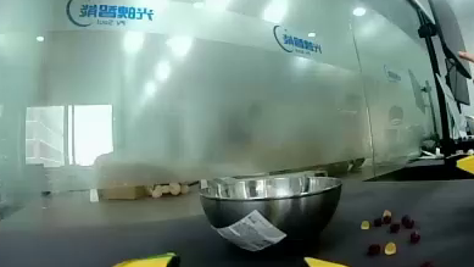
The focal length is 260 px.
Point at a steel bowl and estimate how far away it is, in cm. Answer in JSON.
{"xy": [300, 204], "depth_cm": 26.7}
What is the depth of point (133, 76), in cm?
59.5
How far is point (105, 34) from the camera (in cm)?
55.5
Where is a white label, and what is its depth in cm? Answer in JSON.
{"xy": [254, 233], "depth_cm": 28.2}
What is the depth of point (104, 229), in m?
0.487
